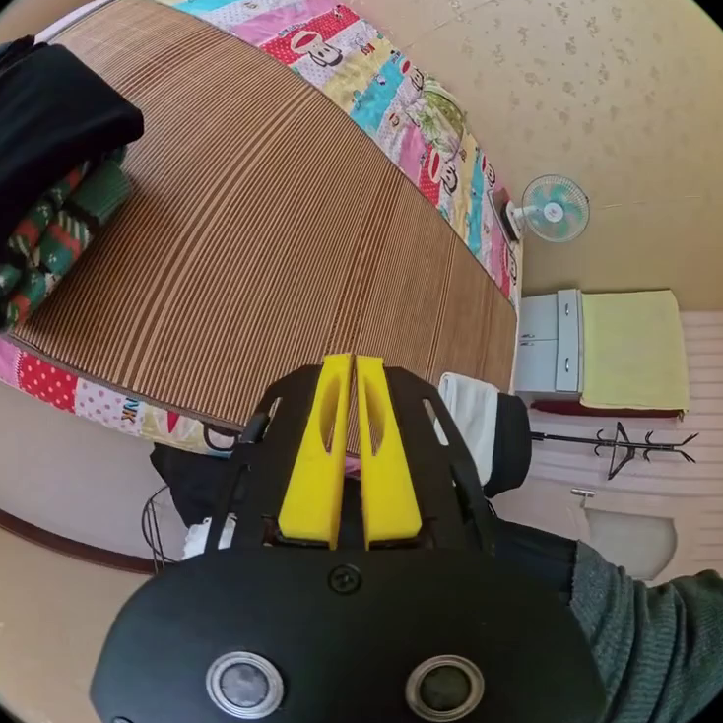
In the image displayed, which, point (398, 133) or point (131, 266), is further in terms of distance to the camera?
point (398, 133)

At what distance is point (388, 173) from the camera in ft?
2.15

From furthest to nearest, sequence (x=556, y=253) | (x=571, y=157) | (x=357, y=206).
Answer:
(x=556, y=253) > (x=571, y=157) > (x=357, y=206)

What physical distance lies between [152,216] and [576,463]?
8.942ft

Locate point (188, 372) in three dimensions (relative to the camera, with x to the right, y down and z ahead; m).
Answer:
(-0.258, 0.017, 0.368)

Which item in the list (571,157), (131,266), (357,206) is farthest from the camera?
(571,157)

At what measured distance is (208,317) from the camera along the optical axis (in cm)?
38.9

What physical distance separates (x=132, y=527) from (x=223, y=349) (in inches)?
33.89

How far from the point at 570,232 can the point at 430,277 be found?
0.97m

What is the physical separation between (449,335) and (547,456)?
1.94 metres

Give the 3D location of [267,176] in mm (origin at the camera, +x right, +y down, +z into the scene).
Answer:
(-176, -348, 438)

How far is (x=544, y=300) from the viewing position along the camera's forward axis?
6.458 ft

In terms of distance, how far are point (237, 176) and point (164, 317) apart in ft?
0.92

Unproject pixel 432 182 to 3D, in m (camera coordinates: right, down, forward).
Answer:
(0.242, -0.600, 0.804)

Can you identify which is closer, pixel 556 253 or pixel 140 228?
pixel 140 228

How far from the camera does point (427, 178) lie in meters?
0.79

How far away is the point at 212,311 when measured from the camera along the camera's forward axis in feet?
1.29

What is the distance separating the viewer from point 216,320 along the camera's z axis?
0.40 meters

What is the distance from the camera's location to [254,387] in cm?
43.7

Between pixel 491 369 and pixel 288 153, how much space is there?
0.99 meters

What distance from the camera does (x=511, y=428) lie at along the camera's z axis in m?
0.88

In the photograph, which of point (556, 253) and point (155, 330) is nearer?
point (155, 330)

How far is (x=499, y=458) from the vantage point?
33.46 inches
